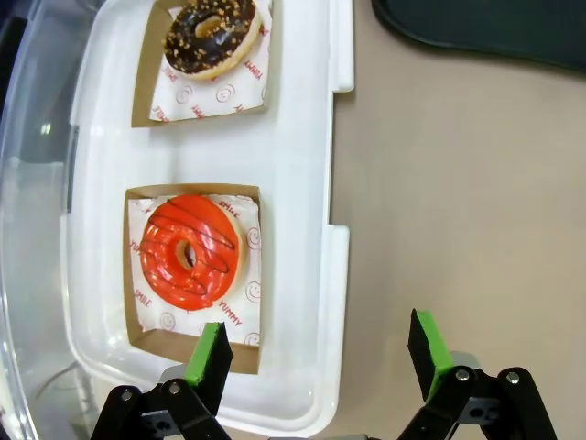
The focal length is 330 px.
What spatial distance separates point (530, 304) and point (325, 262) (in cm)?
17.1

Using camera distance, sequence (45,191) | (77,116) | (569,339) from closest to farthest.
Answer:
(569,339)
(45,191)
(77,116)

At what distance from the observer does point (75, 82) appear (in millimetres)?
300

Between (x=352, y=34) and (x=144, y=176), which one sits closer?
(x=352, y=34)

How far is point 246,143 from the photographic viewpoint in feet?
0.881

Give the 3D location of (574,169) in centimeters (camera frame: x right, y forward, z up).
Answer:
(23.2, 20.0, 4.6)

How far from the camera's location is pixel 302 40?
0.253m

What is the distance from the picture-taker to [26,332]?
25.0cm

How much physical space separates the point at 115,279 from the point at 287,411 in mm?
215

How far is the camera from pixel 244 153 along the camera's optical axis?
26.9cm

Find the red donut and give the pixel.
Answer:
(189, 249)

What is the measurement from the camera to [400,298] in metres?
0.240

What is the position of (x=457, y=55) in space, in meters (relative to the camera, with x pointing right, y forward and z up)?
(0.135, 0.224, 0.139)

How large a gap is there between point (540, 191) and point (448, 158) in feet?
0.274

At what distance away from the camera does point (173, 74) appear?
284 millimetres

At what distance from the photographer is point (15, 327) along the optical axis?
0.778 feet

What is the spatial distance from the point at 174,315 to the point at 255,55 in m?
0.245
